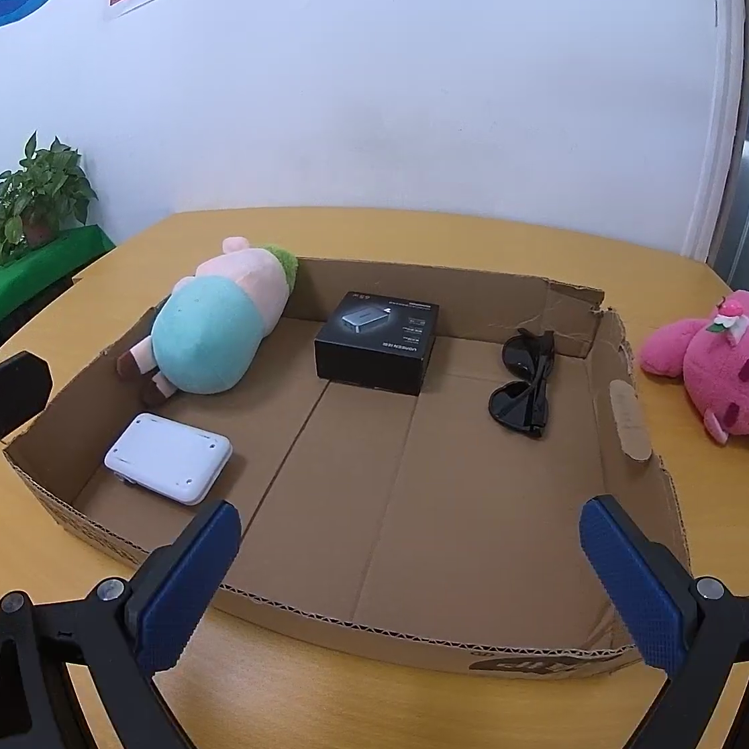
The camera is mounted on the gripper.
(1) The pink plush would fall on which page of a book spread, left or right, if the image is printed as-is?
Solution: right
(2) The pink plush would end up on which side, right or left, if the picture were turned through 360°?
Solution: right
